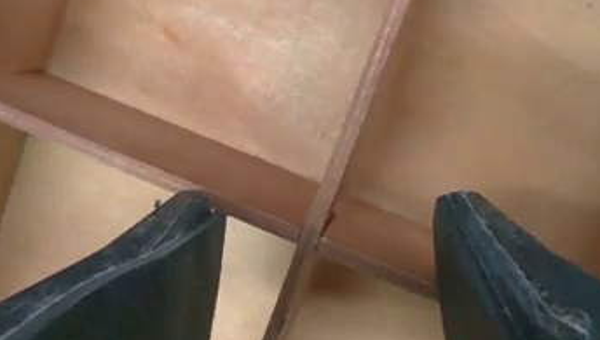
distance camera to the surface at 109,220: 19.8 cm
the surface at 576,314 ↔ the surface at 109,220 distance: 14.0 cm
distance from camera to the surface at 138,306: 9.7 cm
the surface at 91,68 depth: 19.1 cm
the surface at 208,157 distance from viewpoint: 17.3 cm
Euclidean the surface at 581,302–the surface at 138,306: 5.3 cm
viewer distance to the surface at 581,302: 8.7 cm
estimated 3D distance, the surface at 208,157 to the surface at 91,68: 4.2 cm
